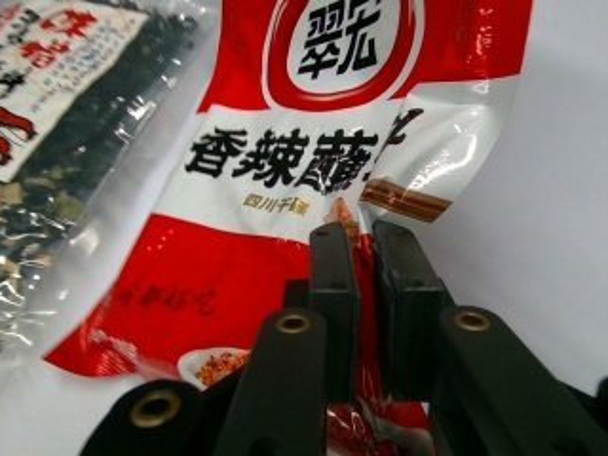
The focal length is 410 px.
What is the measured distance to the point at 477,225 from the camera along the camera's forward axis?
0.531ft

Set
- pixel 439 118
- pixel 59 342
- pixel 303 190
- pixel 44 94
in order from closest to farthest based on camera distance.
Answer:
pixel 439 118
pixel 303 190
pixel 59 342
pixel 44 94

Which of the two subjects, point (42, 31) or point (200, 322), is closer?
point (200, 322)

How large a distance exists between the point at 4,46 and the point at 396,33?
22.3 cm

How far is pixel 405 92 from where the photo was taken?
116 mm

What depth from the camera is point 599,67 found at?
19.2cm

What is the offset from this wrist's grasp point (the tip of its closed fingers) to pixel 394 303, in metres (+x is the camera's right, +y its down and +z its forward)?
(0.002, 0.007, -0.037)

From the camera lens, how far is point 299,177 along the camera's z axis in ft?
0.46

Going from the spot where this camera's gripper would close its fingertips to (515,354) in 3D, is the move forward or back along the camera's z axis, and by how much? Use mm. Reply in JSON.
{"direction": "back", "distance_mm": 53}

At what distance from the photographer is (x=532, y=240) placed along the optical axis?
15.5 centimetres

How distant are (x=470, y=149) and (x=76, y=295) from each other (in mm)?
160

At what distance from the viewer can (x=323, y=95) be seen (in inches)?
5.87

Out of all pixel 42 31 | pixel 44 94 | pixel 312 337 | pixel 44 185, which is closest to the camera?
pixel 312 337

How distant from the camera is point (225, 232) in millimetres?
159

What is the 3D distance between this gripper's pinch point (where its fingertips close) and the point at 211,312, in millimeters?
60

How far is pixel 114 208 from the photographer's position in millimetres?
190

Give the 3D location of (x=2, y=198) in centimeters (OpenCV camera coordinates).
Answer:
(-12.7, -1.2, 18.0)

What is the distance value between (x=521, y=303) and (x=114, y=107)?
7.80 inches

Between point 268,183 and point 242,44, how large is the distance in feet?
0.24

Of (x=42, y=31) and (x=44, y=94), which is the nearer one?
(x=44, y=94)

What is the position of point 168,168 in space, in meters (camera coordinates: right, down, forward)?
(-0.064, -0.028, 0.198)

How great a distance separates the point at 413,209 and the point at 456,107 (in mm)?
28

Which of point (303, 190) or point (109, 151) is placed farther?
point (109, 151)

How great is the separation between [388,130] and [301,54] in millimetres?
67

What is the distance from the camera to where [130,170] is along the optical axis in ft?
0.65

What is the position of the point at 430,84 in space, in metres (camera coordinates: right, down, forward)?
(0.033, -0.038, 0.107)

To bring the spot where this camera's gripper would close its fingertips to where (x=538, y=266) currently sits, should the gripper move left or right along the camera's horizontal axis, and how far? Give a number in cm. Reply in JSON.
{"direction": "right", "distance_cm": 7.3}
